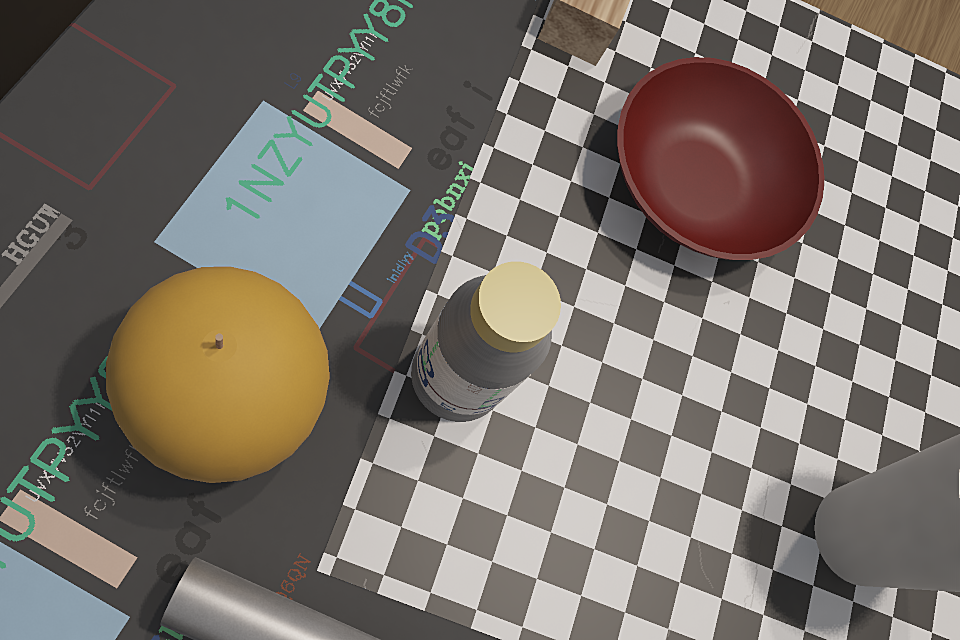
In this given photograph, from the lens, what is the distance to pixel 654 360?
459 mm

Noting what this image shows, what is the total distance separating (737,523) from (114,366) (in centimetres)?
27.6

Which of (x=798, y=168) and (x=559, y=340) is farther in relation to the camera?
(x=798, y=168)

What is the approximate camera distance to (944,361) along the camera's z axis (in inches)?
19.60

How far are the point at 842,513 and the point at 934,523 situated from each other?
67 millimetres

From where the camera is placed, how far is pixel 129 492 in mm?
387

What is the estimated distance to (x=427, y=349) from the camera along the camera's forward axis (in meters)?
0.392

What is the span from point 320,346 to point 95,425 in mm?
103

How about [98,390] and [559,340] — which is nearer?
[98,390]

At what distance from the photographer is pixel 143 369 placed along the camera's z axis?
335 millimetres

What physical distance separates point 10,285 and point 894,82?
468 mm

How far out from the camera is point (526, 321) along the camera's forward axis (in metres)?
0.340

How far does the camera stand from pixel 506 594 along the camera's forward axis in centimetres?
40.9

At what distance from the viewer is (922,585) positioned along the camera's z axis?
39.6cm

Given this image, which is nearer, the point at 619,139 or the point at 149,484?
the point at 149,484

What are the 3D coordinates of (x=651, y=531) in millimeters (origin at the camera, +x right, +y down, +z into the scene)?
(76, 94, 432)

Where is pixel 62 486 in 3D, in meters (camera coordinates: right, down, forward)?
(-0.164, 0.065, 0.381)
